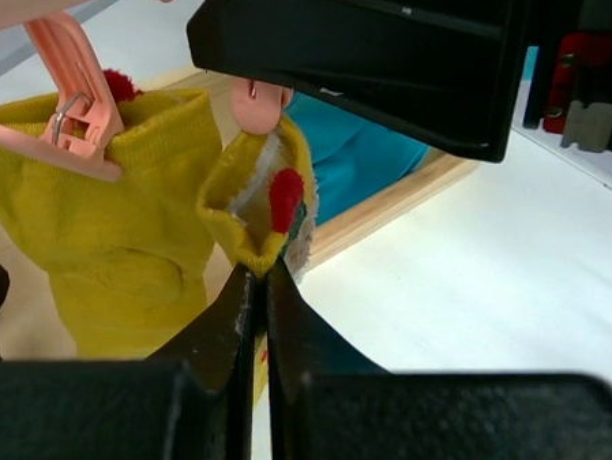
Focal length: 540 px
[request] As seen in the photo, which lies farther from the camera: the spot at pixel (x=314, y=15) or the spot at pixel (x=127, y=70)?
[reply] spot at pixel (x=127, y=70)
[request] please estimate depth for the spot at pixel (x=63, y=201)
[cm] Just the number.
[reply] 15.1
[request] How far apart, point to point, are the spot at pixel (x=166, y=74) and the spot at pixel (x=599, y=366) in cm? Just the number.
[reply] 48.5
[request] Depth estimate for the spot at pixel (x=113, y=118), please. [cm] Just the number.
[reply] 13.5
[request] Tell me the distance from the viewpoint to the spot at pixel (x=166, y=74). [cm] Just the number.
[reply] 51.9
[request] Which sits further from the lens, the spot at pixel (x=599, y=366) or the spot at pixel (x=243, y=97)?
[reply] spot at pixel (x=599, y=366)
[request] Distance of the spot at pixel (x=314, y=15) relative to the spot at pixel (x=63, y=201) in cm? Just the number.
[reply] 9.1
